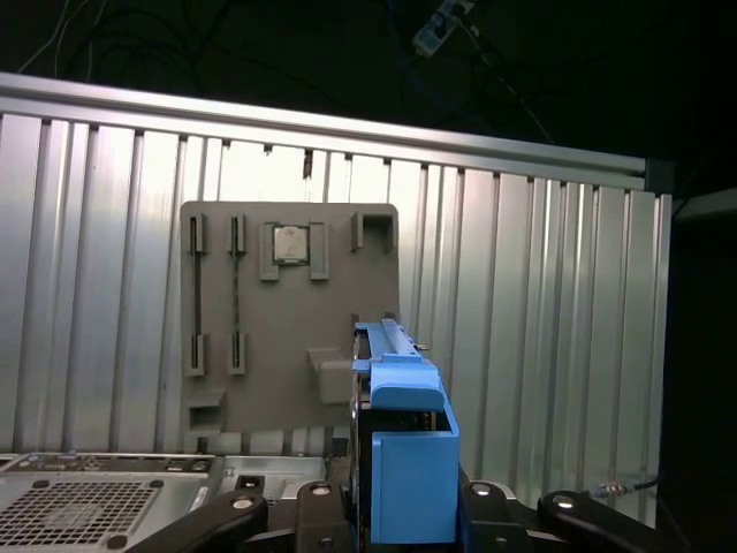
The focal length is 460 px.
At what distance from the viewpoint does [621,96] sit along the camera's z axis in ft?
4.781

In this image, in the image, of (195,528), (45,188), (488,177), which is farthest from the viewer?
(488,177)

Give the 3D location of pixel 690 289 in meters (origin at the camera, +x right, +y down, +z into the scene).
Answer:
(0.942, 0.020, 1.320)

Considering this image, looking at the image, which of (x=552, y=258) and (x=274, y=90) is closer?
(x=552, y=258)

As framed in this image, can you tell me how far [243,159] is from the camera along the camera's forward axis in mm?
443

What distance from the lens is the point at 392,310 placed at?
0.455 meters

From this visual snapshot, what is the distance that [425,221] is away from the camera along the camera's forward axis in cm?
47.4

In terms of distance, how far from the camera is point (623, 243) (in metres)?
0.513

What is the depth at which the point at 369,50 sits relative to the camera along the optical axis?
4.302 feet

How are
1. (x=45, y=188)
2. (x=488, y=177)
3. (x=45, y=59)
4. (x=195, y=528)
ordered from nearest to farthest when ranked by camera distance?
(x=195, y=528), (x=45, y=188), (x=488, y=177), (x=45, y=59)

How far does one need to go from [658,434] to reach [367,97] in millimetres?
1119

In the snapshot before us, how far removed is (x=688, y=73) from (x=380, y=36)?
1043 millimetres

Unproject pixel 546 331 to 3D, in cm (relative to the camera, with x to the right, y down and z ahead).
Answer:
(19.3, 5.3, 49.4)

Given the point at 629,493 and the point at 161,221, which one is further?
the point at 629,493

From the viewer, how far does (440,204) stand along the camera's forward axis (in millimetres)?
478

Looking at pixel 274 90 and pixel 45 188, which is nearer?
pixel 45 188

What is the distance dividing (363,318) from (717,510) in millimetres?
1466

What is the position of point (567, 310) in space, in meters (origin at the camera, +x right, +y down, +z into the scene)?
(0.218, 0.030, 0.499)

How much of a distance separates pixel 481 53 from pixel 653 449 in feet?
4.067

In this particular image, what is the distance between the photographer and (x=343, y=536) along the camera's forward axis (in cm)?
8.9

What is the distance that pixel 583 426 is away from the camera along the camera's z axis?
498 millimetres

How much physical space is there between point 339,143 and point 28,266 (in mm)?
310

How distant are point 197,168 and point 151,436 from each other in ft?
0.840
